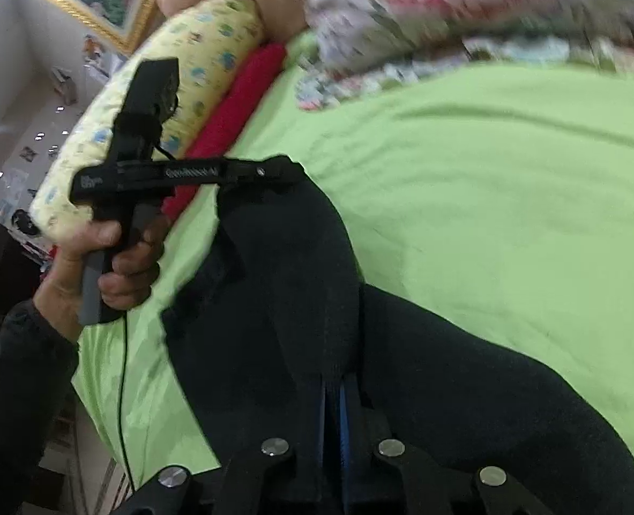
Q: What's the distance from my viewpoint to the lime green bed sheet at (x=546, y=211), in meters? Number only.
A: 0.149
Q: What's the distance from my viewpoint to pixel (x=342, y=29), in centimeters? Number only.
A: 31.6
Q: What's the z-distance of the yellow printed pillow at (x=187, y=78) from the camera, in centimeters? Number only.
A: 45.4
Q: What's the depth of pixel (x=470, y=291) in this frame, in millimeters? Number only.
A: 159
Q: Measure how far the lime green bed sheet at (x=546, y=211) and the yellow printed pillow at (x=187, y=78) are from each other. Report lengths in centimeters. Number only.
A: 52.7
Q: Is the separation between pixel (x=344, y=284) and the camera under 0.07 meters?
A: no
